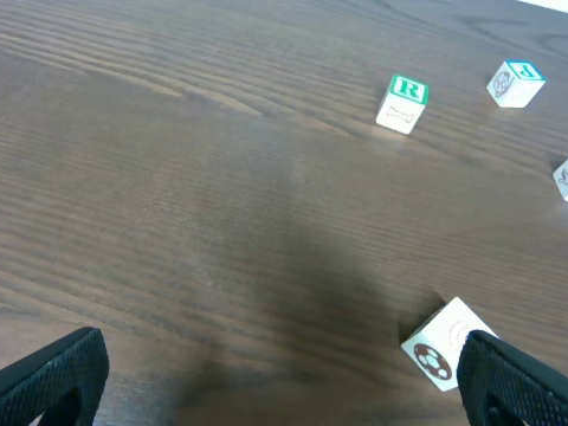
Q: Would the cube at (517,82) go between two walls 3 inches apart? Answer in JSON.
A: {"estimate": true}
